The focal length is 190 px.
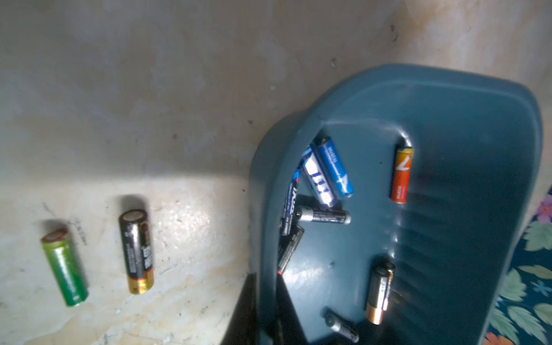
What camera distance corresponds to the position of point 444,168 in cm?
15.1

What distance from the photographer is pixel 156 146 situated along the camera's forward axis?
107mm

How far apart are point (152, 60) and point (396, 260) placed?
0.24 m

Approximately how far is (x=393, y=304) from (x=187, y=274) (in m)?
0.20

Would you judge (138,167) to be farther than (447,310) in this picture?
No

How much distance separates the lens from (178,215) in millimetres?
124

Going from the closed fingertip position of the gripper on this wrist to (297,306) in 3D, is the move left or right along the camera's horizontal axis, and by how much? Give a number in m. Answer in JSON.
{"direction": "right", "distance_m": 0.025}

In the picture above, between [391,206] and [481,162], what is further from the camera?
[391,206]

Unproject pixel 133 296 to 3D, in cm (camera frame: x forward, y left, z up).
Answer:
(13.2, 9.2, -7.9)

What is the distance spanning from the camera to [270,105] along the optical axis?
0.12 m

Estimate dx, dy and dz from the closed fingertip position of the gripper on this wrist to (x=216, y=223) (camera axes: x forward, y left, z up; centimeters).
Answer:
(4.0, 3.7, 1.8)

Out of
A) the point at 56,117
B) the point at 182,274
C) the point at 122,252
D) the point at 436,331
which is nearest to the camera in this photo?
the point at 56,117

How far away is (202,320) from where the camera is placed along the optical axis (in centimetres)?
16.2

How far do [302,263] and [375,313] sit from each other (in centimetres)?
10.1

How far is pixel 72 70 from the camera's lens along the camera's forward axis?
0.09m

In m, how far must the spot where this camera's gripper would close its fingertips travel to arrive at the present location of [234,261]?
0.07

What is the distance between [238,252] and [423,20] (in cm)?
21.4

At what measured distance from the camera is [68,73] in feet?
0.28

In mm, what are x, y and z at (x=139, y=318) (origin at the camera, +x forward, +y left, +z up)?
(140, 94, -99)

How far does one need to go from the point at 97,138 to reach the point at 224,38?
0.08 meters

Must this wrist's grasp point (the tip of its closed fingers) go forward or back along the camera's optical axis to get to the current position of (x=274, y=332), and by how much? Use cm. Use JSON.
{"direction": "back", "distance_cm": 3.3}

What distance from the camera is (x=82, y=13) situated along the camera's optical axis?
8.0 cm

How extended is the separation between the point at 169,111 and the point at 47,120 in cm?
5.0

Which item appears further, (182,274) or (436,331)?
(436,331)

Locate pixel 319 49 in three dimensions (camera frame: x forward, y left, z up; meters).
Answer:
(0.121, -0.032, 0.072)

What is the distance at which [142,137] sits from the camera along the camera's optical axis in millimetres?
103

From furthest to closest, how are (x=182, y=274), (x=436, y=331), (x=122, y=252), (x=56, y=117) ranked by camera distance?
(x=436, y=331) > (x=182, y=274) > (x=122, y=252) > (x=56, y=117)
